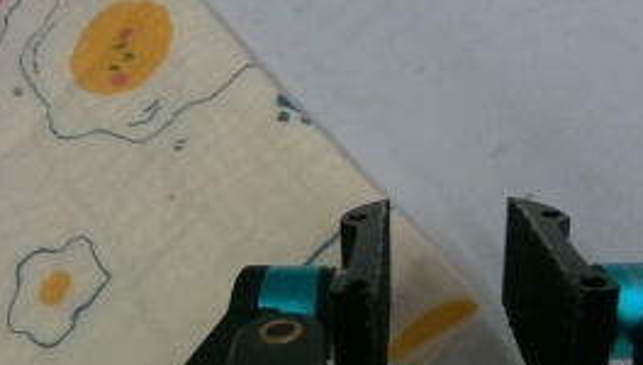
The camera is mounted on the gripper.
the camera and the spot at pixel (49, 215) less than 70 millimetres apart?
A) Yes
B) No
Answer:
B)
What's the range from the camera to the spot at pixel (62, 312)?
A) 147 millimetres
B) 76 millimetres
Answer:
A)
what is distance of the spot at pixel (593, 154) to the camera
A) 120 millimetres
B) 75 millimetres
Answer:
A)
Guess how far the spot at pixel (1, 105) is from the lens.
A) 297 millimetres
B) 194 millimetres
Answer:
B)
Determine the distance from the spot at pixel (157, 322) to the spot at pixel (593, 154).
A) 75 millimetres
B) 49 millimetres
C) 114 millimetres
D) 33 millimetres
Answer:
C)
